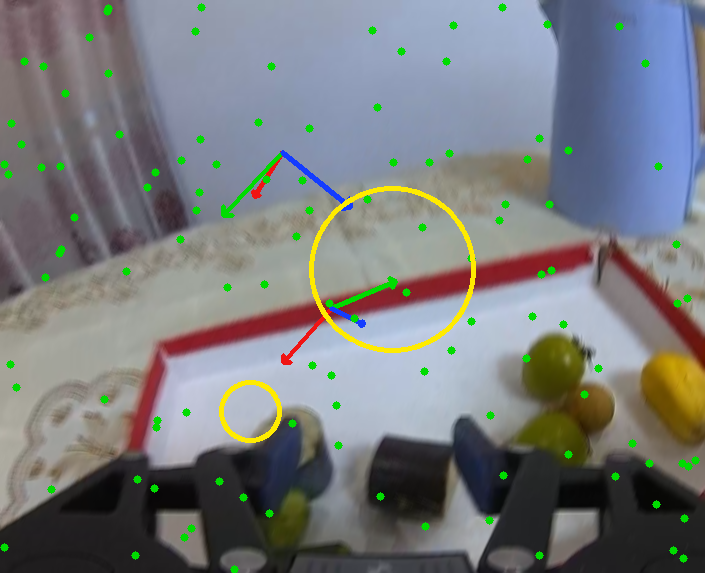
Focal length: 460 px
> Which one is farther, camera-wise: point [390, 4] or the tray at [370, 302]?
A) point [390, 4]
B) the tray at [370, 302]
A
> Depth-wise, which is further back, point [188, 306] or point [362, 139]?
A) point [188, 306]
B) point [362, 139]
B
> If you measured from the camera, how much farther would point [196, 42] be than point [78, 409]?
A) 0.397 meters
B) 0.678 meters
B
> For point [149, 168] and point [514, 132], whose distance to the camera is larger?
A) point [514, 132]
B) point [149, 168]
B
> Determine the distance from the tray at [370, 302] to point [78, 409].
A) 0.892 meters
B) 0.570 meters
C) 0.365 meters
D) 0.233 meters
D
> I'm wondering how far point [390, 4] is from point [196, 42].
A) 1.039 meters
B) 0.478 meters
B
